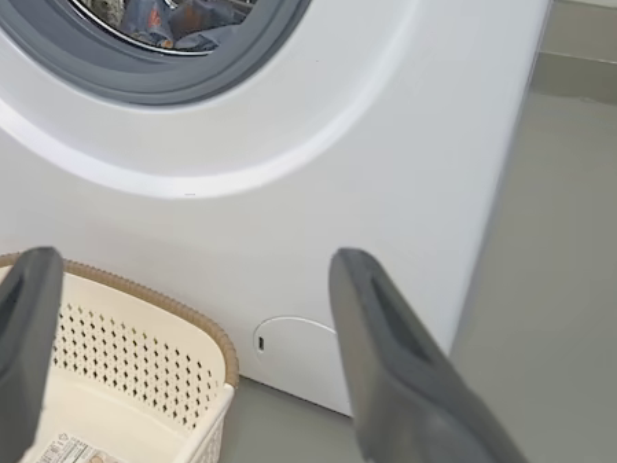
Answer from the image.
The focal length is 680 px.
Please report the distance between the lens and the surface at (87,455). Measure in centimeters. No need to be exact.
approximately 60 cm

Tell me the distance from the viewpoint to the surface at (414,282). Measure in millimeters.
approximately 507 mm

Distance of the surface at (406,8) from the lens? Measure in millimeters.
approximately 400 mm

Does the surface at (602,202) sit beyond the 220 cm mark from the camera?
no

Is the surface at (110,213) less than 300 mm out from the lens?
no

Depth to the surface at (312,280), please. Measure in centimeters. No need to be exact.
approximately 54 cm

